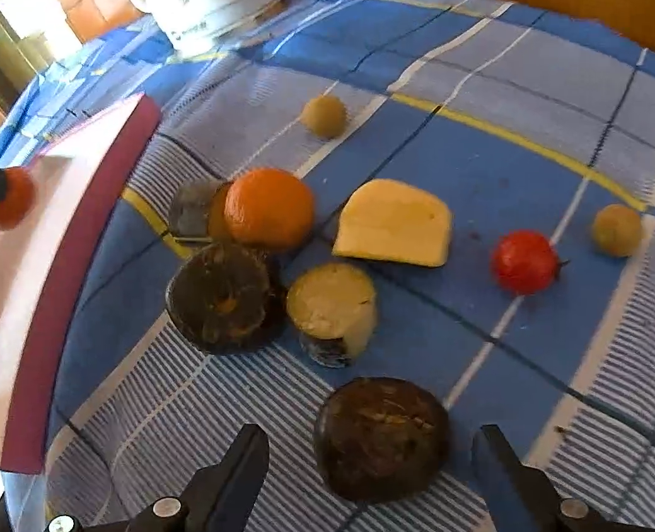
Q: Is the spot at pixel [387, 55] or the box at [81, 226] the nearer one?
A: box at [81, 226]
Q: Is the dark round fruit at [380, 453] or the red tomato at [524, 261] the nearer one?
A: dark round fruit
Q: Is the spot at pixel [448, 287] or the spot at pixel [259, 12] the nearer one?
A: spot at pixel [448, 287]
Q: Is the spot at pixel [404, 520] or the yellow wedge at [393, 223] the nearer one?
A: spot at pixel [404, 520]
